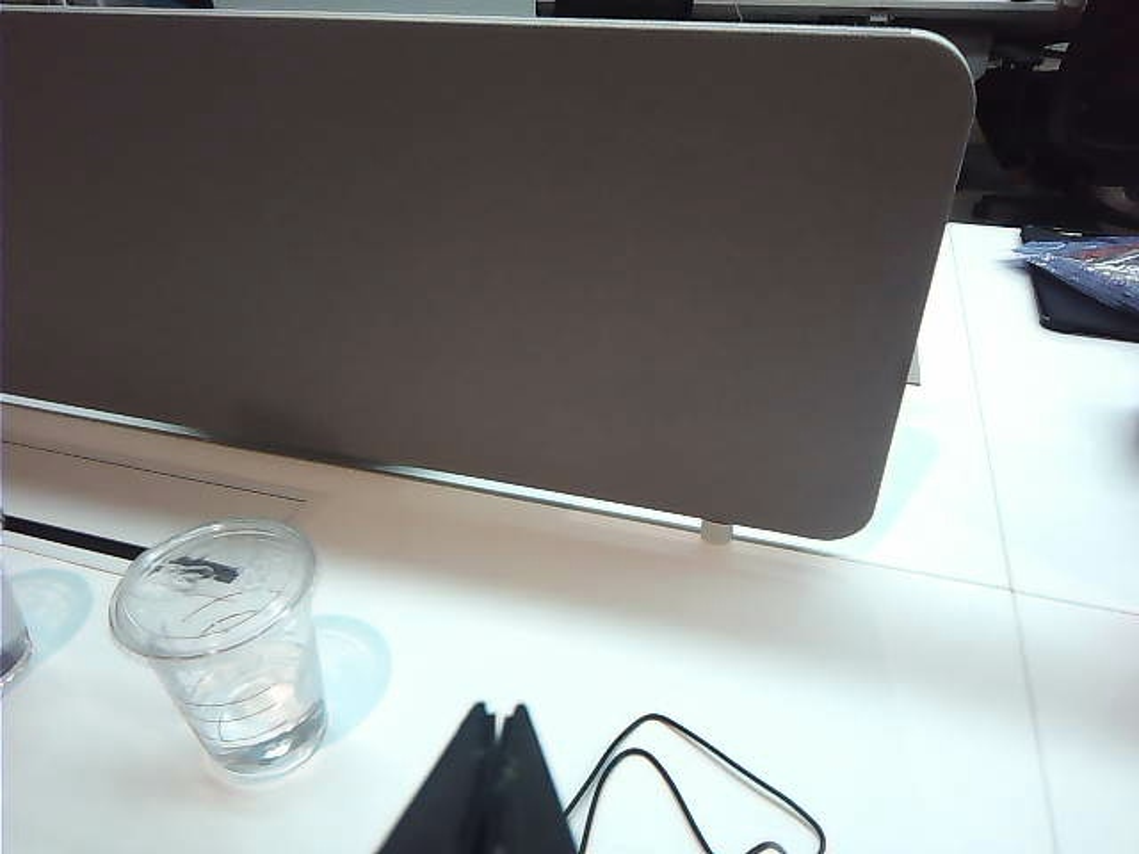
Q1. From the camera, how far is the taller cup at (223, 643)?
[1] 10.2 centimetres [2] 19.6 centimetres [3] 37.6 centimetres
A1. [3] 37.6 centimetres

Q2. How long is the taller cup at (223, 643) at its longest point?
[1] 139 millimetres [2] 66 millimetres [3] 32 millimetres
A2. [1] 139 millimetres

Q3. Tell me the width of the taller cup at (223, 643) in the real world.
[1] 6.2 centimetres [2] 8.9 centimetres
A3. [2] 8.9 centimetres

